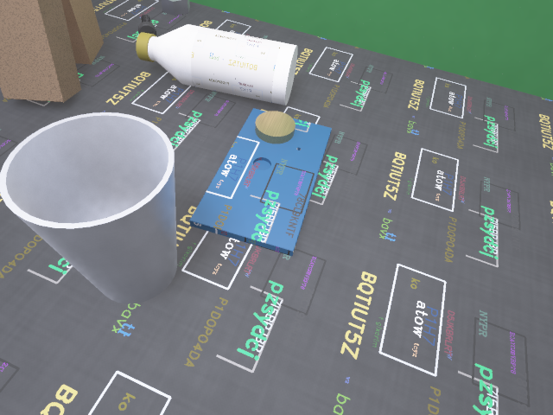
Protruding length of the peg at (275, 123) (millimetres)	10
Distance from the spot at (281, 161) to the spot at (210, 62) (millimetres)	135
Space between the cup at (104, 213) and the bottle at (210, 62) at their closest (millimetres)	184
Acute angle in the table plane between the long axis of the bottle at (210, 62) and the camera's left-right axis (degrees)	13
